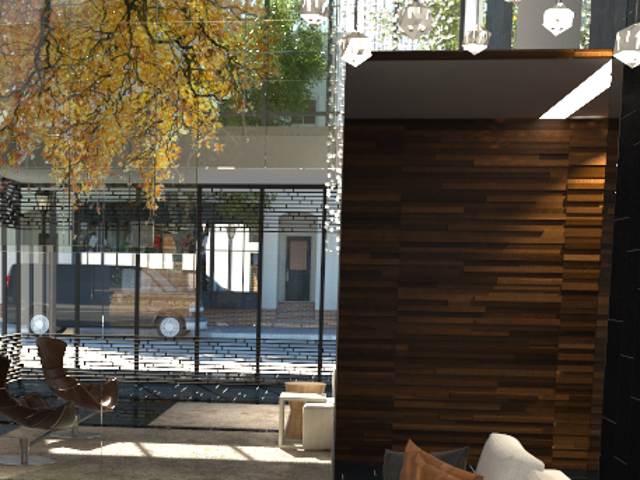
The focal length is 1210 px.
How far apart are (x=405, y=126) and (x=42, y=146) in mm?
4382

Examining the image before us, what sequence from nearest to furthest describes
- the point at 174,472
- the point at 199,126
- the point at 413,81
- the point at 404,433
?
the point at 199,126, the point at 174,472, the point at 413,81, the point at 404,433

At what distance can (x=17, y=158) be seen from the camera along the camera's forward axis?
6322 mm

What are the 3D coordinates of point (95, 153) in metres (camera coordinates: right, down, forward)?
(-1.16, -0.45, 6.32)

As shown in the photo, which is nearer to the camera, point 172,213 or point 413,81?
point 172,213

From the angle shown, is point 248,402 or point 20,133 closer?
point 20,133

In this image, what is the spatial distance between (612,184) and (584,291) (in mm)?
2928

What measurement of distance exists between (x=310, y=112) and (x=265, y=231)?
1.11 metres

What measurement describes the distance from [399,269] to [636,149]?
3.57 m

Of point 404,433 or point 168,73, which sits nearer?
point 168,73

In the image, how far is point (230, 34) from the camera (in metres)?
6.32

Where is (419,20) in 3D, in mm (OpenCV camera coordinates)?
(113, -254, 1515)

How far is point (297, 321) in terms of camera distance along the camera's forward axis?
719 centimetres

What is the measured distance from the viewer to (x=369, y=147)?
10147mm

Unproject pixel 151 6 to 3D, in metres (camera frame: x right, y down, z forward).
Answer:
(-0.86, -1.17, 6.33)

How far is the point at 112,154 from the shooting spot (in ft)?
20.7

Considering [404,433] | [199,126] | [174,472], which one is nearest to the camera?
[199,126]

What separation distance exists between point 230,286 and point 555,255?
3.76 metres

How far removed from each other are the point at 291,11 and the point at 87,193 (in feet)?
4.51

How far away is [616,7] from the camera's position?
23.7ft

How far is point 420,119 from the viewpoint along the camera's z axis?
10154 millimetres

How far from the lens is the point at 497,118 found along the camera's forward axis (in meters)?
10.1

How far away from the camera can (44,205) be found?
6.31 metres
